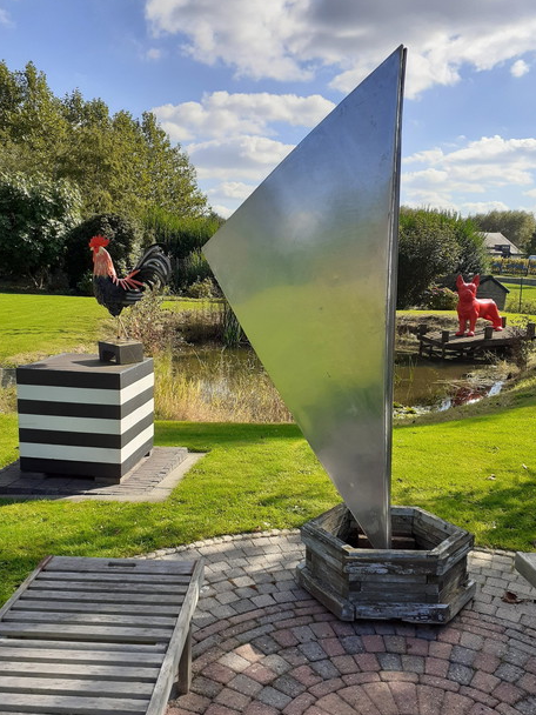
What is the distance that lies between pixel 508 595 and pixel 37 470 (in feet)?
14.9

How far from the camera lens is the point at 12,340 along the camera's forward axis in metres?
14.4

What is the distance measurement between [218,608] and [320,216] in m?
2.56

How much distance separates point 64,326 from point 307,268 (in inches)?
569

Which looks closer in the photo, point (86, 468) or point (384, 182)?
point (384, 182)

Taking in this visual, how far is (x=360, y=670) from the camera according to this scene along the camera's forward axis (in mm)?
3149

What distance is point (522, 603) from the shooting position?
391cm

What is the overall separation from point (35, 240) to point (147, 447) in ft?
73.1

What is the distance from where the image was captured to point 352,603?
3598mm

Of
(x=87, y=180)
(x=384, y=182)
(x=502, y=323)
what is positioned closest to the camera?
(x=384, y=182)

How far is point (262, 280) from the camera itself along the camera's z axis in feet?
11.8

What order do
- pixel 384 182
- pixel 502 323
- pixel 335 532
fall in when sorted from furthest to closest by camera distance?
pixel 502 323 → pixel 335 532 → pixel 384 182

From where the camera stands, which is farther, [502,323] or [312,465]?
[502,323]

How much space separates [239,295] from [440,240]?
23106 millimetres

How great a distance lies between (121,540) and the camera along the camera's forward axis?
185 inches

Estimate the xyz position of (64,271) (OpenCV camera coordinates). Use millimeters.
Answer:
(-9511, -4024, 27362)

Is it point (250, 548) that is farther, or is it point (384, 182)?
point (250, 548)

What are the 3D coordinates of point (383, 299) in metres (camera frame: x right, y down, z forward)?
(0.65, -0.32, 3.28)

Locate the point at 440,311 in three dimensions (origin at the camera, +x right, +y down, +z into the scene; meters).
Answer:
(7.48, -2.01, 25.51)

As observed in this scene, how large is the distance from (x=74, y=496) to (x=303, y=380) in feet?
10.4

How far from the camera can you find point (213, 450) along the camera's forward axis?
7.17 m

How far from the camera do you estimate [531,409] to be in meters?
9.42

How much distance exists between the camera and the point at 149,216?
28.7 m
